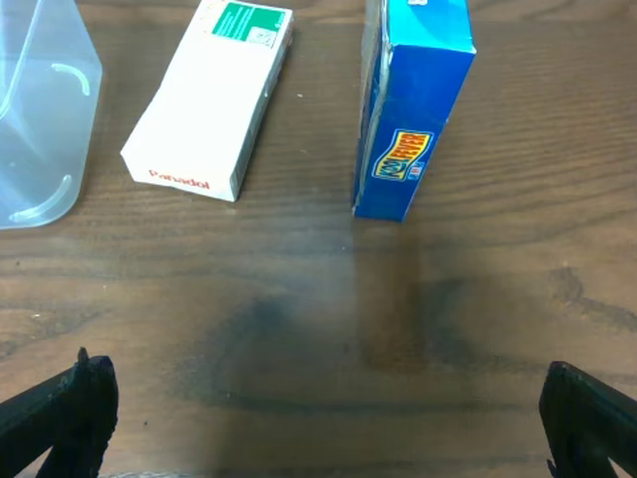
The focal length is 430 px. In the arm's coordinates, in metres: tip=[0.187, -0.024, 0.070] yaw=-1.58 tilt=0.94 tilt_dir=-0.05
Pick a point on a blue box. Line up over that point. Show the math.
Blue box: at (412, 113)
Spot straight below the gripper: (316, 430)
Error right in the picture ~ 0.028 m
Error up in the picture ~ 0.089 m
Picture right, in the arm's axes = (cos(yaw), sin(yaw)) = (cos(-1.58), sin(-1.58)) = (-0.009, -1.000)
Picture up, in the arm's axes = (-sin(yaw), cos(yaw)) = (1.000, -0.009)
Move = error right * picture right + error up * picture up = 0.028 * (-0.009, -1.000) + 0.089 * (1.000, -0.009) = (0.089, -0.029) m
New position = tip + move = (0.187, -0.024) + (0.089, -0.029) = (0.276, -0.053) m
Distance to move = sqrt(0.089**2 + (-0.029)**2) = 0.094 m
Lined up already (within 0.02 m)? 0.094 >= 0.02, so no
